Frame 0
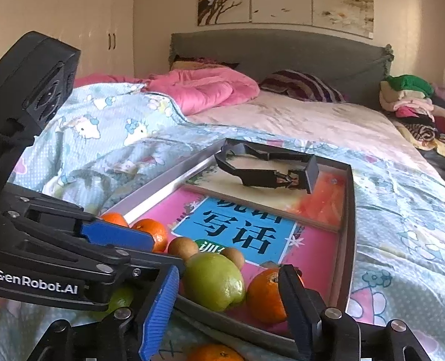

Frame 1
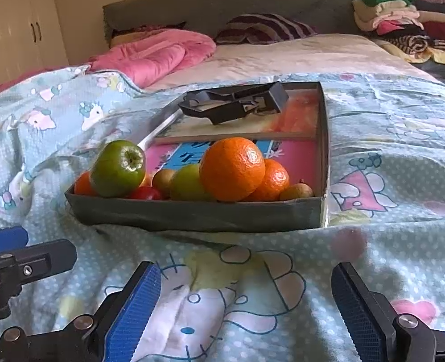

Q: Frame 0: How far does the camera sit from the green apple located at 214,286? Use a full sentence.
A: Looking through the camera, the green apple located at 214,286 is about 133 millimetres away.
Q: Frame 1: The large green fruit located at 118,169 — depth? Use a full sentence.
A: The estimated depth of the large green fruit located at 118,169 from the camera is 192 millimetres.
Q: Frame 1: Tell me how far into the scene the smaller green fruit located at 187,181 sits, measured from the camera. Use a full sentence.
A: The camera sees the smaller green fruit located at 187,181 at a depth of 193 millimetres.
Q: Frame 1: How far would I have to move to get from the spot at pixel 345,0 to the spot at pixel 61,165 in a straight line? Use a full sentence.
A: Going straight from the spot at pixel 345,0 to the spot at pixel 61,165 covers 2123 millimetres.
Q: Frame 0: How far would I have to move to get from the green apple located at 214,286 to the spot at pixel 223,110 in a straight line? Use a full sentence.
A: As the crow flies, the green apple located at 214,286 to the spot at pixel 223,110 is 808 millimetres.
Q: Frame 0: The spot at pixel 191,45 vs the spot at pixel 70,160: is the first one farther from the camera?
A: yes
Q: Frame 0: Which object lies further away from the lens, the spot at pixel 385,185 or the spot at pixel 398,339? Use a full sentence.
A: For the spot at pixel 385,185 versus the spot at pixel 398,339, the deeper object is the spot at pixel 385,185.
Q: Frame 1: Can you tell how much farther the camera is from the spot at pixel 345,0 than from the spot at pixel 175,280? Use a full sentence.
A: The spot at pixel 345,0 sits deeper in the scene than the spot at pixel 175,280, by 1403 millimetres.
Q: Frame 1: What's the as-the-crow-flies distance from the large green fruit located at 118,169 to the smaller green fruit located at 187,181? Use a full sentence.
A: Between the large green fruit located at 118,169 and the smaller green fruit located at 187,181, the distance is 52 millimetres.
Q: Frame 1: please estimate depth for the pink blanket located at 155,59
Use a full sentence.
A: The photo places the pink blanket located at 155,59 at a depth of 879 millimetres.
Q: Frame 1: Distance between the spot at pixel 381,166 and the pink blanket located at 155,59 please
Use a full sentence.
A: As the crow flies, the spot at pixel 381,166 to the pink blanket located at 155,59 is 867 millimetres.
